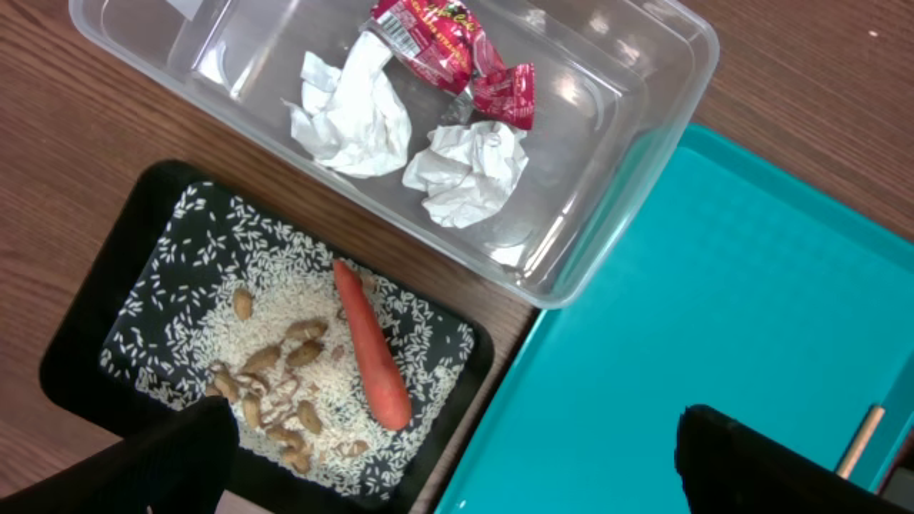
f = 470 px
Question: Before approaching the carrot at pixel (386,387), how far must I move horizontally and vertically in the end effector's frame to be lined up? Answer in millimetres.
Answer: 51 mm to the left and 154 mm down

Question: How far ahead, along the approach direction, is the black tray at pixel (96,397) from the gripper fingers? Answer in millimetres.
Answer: Approximately 191 mm

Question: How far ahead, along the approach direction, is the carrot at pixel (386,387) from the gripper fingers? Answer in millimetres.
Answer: Approximately 184 mm

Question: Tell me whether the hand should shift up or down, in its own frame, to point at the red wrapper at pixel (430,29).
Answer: Up

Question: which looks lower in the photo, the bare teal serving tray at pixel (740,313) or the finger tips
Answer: The finger tips

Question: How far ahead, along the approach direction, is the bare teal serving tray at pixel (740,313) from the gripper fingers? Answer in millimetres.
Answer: Approximately 241 mm

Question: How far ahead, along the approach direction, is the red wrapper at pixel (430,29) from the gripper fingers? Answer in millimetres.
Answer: Approximately 283 mm

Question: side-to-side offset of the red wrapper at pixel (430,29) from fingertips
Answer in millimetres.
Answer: 20 mm to the left

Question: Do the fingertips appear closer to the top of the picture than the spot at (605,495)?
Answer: Yes

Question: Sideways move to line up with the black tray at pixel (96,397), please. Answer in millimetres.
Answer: 271 mm to the left

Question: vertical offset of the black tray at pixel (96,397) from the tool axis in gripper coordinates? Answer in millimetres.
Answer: 173 mm down

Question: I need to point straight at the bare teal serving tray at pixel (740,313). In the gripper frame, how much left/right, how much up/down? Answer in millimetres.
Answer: 225 mm to the right and 129 mm down

